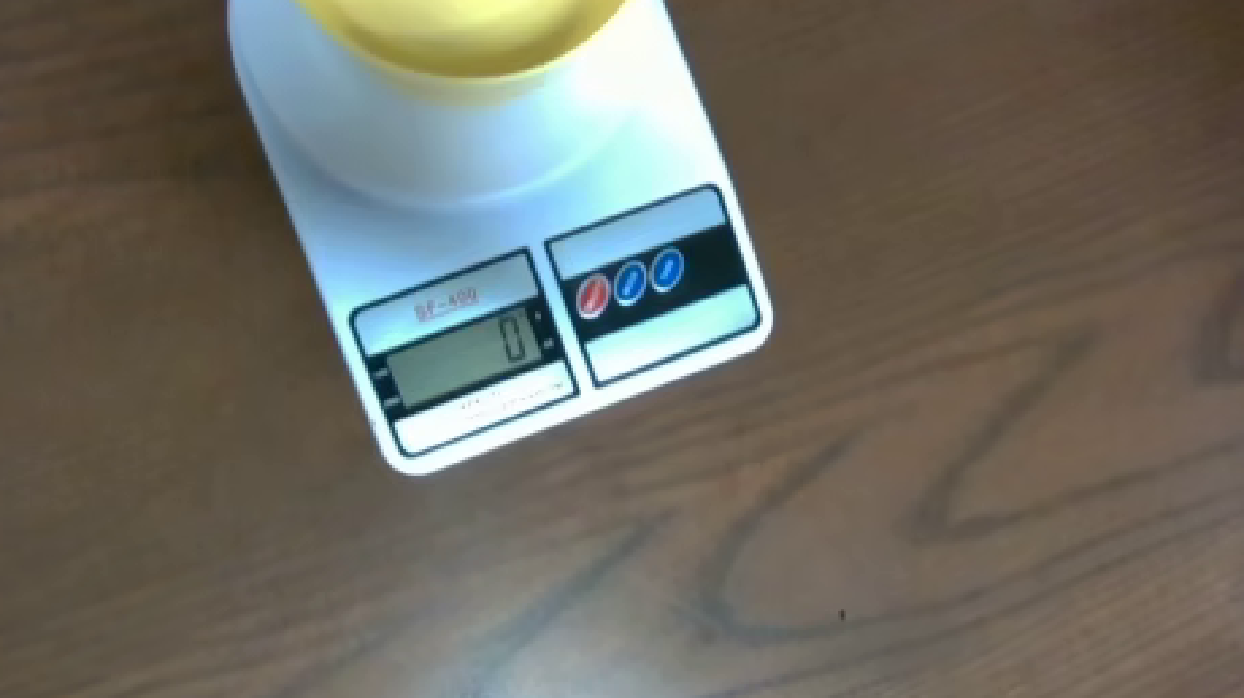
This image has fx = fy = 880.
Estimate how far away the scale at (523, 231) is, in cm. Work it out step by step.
Physical span ≈ 15.0 cm
Opposite edges: (302, 241), (697, 94)
Span in the image = √((697 − 302)² + (241 − 94)²) = 421 px
Distance = focal length × physical span / span in the image = 880 × 15.0 / 421 = 31.4 cm
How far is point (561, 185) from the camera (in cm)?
30.9
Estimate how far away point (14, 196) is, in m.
0.313
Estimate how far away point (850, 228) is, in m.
0.344
